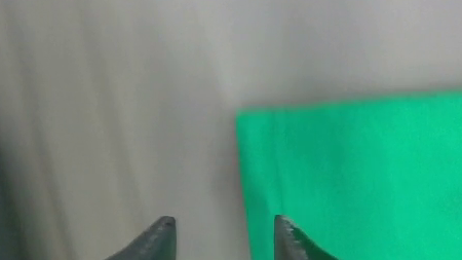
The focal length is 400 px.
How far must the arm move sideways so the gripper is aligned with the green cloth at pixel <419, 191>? From here, 7.9 cm right.
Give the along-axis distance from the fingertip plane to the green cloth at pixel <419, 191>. Around 1.7 cm to go.
